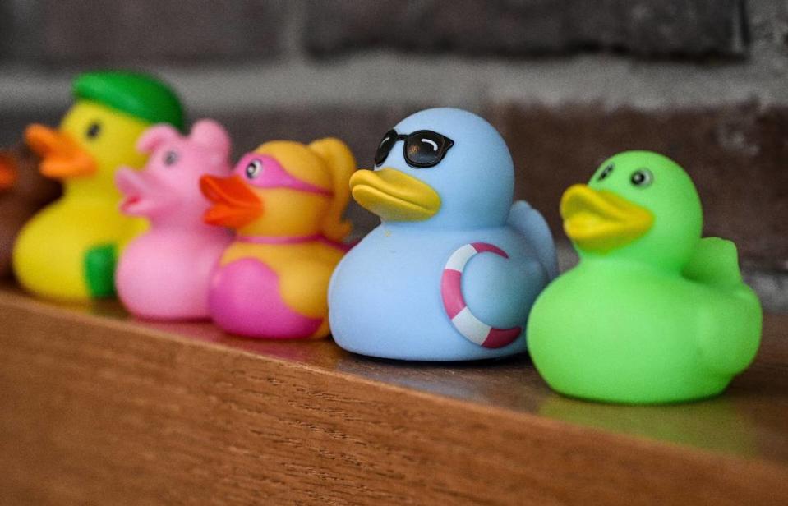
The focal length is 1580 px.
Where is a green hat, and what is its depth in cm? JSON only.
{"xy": [131, 95], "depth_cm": 42.2}
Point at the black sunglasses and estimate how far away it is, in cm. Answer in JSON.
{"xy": [416, 148], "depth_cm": 32.7}
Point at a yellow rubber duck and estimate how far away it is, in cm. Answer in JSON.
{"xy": [89, 185], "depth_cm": 42.5}
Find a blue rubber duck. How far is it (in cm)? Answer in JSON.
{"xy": [442, 246], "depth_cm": 32.6}
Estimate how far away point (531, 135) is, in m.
0.42
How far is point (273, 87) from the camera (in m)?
0.49
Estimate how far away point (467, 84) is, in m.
0.43
